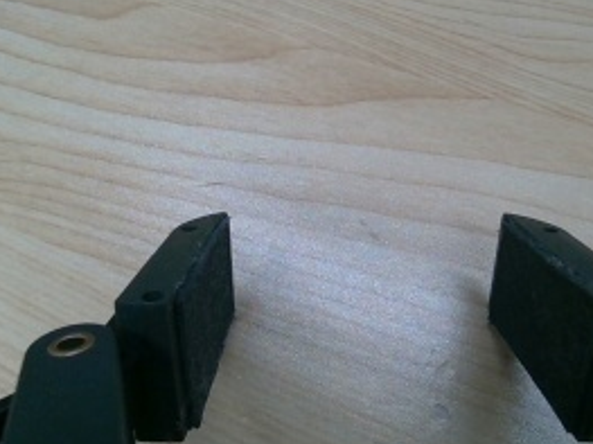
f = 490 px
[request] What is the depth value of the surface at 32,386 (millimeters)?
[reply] 57 mm
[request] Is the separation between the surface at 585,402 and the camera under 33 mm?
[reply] no
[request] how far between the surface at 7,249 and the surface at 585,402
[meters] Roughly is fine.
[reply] 0.12 m
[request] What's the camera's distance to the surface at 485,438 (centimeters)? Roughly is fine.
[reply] 10 cm
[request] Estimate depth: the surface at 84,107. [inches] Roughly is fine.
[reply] 6 in
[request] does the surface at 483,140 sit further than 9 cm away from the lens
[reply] yes
